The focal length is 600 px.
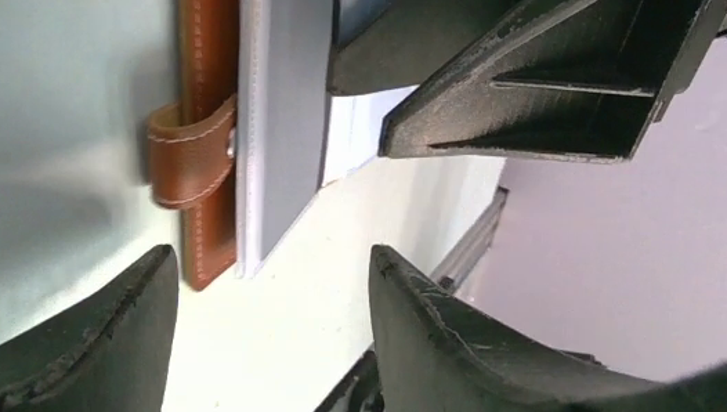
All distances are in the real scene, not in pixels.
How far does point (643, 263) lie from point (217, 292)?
25.10 inches

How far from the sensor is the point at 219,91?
14.7 centimetres

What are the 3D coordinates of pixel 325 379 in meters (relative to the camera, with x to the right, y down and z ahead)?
(-0.024, 0.103, 0.355)

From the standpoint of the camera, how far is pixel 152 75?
0.437 ft

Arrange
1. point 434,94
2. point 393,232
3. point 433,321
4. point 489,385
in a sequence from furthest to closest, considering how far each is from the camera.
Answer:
1. point 393,232
2. point 434,94
3. point 433,321
4. point 489,385

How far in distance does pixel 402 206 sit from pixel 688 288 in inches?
19.09

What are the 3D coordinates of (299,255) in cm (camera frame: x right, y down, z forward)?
(-2.8, 2.1, 25.1)

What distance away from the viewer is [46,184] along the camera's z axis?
116 mm

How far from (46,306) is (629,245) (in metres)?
0.699

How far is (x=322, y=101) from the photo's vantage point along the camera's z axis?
19.7cm

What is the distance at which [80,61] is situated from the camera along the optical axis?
0.370 ft

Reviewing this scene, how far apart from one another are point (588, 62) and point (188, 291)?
0.142 metres

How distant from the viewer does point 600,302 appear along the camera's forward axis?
29.83 inches

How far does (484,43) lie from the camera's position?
0.563 ft

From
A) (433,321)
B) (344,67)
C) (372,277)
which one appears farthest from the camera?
(344,67)

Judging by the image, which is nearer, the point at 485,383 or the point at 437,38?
the point at 485,383

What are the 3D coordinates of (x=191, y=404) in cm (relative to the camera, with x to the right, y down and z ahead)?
(-6.3, 7.2, 21.1)

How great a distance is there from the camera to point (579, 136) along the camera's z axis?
7.92 inches

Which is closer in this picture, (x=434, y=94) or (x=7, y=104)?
(x=7, y=104)

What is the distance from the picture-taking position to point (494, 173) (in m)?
0.640

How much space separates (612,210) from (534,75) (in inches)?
22.94

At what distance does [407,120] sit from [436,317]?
8.5 cm

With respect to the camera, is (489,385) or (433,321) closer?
(489,385)
